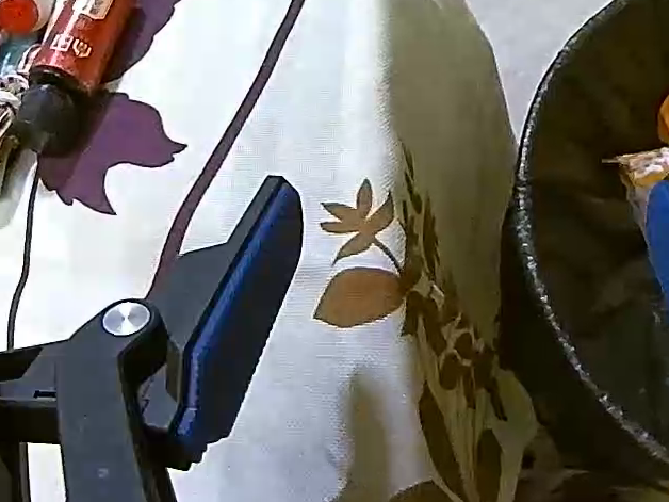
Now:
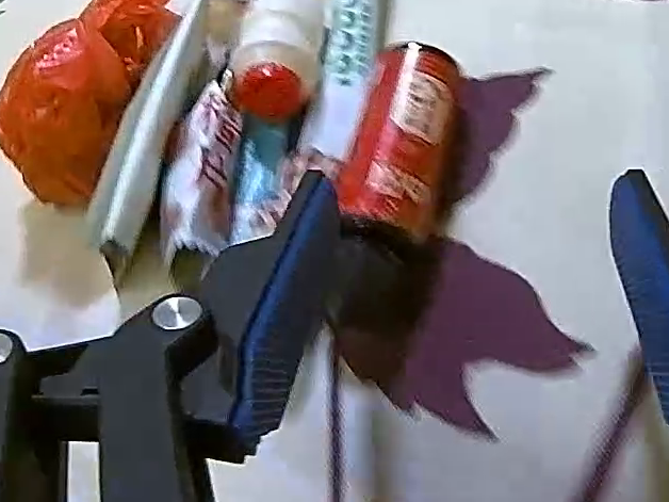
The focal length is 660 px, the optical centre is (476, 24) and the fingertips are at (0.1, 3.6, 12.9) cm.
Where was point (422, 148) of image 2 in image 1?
[92, 24]
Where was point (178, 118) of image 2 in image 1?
out of view
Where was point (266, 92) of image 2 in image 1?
[13, 10]
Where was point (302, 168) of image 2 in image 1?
[30, 58]
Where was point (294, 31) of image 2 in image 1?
out of view
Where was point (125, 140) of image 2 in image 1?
out of view
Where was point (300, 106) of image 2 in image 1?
[41, 24]
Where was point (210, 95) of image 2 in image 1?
out of view
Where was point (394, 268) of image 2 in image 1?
[71, 109]
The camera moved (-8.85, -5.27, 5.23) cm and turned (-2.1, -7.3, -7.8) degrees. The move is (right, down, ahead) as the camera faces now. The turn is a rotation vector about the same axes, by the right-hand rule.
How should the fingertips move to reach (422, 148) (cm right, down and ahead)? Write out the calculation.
In image 1: (92, 24)
Lens distortion: too large to triangulate
Depth by eye ≈ 15.5 cm
Right of the camera = (x − centre x) × depth / focal length = (422 − 476) × 15.5 / 660 = -1.3 cm
Down from the camera = (y − centre y) × depth / focal length = (148 − 24) × 15.5 / 660 = 2.9 cm
From the fingertips = (right, down, depth) − fingertips = (-1.3, 2.9, 15.5) − (0.1, 3.6, 12.9) = (-1.4, -0.7, 2.6) cm
Between the fingers? no
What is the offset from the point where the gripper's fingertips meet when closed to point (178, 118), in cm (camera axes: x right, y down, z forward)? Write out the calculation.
In image 1: out of view, so can't triangulate
Depth by eye ≈ 16.2 cm
Right of the camera ≈ -8.0 cm
Down from the camera ≈ 2.5 cm
From the fingertips = (right, down, depth) − fingertips = (-8.0, 2.5, 16.2) − (0.1, 3.6, 12.9) = (-8.1, -1.1, 3.3) cm
Between the fingers? no
